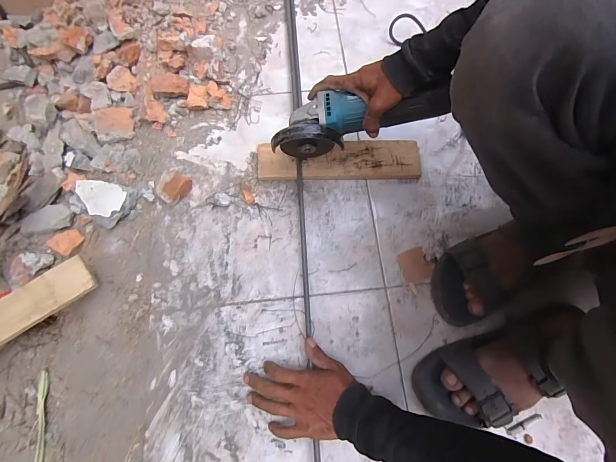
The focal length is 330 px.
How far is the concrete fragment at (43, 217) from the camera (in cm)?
58.9
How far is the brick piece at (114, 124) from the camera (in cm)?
61.3
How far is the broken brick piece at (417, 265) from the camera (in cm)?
54.3
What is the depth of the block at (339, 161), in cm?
59.5
